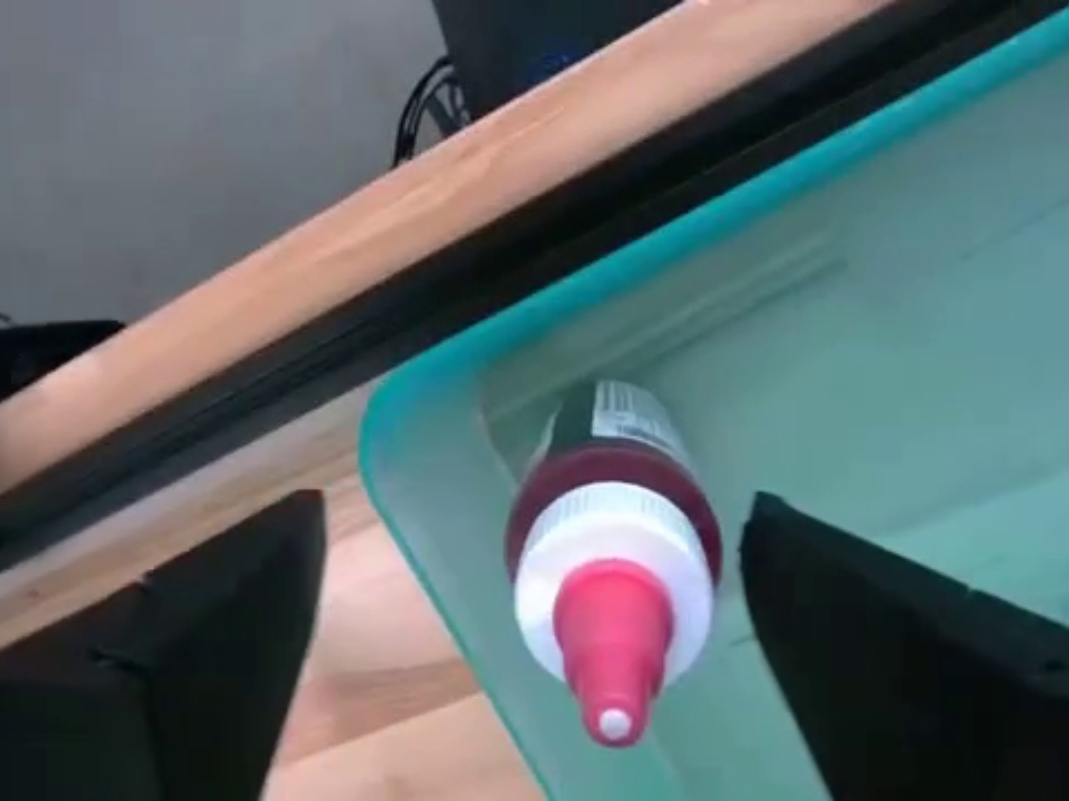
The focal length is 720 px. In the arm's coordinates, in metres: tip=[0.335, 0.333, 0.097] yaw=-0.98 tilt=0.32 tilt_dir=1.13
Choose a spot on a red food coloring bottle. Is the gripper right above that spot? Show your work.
Red food coloring bottle: pixel (609, 552)
Where the gripper would land: (546, 531)
Offset right in the picture ≈ 0.010 m
Offset up in the picture ≈ 0.002 m
Picture right, in the arm's axes = (cos(yaw), sin(yaw)) = (cos(-0.98), sin(-0.98)) = (0.557, -0.830)
Picture up, in the arm's axes = (-sin(yaw), cos(yaw)) = (0.830, 0.557)
Move = offset right × picture right + offset up × picture up = 0.010 × (0.557, -0.830) + 0.002 × (0.830, 0.557) = (0.007, -0.007) m
Goal = tip + move = (0.335, 0.333) + (0.007, -0.007) = (0.342, 0.326) m
Length of the move = √(0.007² + (-0.007)²) = 0.010 m
Lined up (within 0.02 m)? 0.010 < 0.02, so yes
